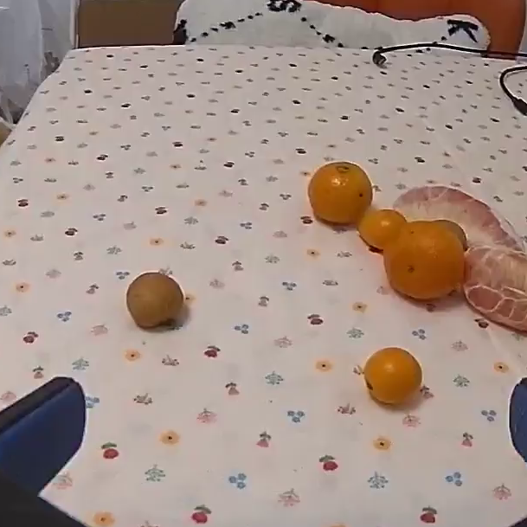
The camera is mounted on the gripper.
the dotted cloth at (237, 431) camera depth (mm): 263
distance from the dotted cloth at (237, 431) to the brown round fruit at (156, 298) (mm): 76
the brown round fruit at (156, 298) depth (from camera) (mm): 298
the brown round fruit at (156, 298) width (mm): 28
